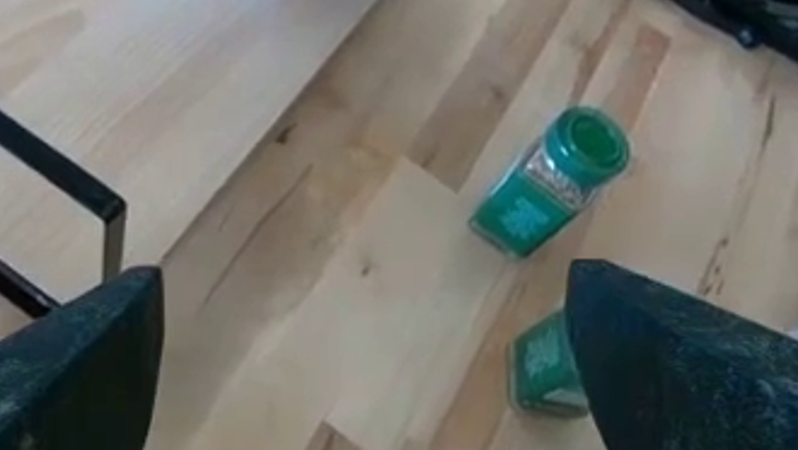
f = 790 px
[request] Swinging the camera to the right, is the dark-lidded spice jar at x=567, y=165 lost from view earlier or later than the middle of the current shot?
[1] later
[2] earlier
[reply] 1
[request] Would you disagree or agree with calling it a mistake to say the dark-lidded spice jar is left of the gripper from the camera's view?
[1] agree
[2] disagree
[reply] 1
